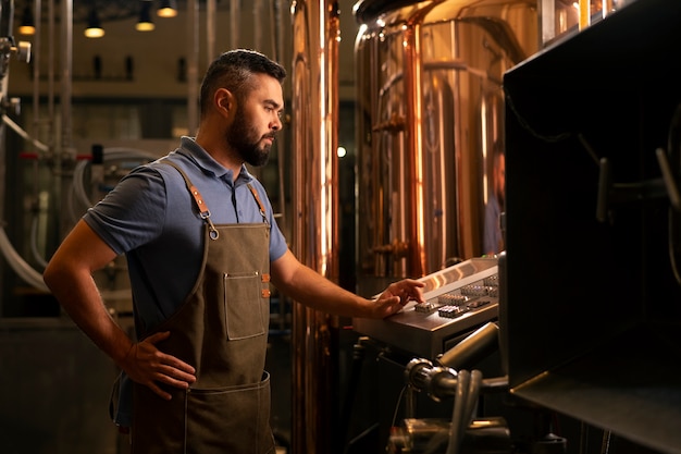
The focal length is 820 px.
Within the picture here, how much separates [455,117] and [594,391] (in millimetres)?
1420

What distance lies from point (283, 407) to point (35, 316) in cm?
228

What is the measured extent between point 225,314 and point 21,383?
8.04ft

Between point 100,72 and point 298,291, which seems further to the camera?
point 100,72

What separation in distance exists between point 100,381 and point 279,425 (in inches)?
34.7

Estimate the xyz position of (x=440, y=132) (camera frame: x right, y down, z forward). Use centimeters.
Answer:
(29, -28, 239)

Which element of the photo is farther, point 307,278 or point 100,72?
point 100,72

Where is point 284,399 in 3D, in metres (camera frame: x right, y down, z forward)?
(-0.27, 0.84, 3.98)

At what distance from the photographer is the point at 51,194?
559 centimetres

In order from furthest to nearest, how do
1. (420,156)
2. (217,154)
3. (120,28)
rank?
(120,28) → (420,156) → (217,154)

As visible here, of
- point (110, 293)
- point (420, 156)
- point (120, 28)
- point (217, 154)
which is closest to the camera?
point (217, 154)

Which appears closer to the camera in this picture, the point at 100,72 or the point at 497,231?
the point at 497,231

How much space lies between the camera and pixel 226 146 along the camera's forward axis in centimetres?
206

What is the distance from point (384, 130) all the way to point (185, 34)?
11.0 feet

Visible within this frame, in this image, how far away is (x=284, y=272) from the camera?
2264 mm

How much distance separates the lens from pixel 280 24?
340 centimetres

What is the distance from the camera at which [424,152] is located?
8.01ft

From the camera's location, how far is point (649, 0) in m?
0.77

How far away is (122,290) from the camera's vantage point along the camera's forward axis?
12.4 feet

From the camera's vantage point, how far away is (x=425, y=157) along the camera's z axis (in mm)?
2439

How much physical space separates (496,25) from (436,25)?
20cm

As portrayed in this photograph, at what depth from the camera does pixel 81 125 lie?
564cm

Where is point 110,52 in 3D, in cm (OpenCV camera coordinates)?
(-156, -118, 557)
